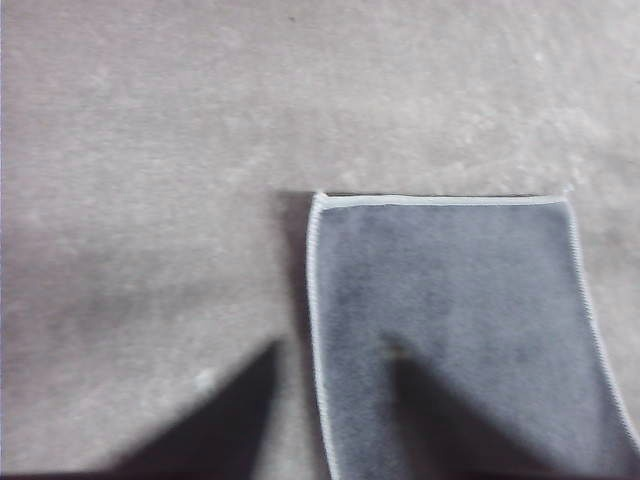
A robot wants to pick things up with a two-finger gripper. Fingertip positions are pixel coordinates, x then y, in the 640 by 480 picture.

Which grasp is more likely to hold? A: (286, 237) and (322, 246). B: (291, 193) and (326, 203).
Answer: A

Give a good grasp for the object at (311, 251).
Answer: [[297, 278], [309, 220]]

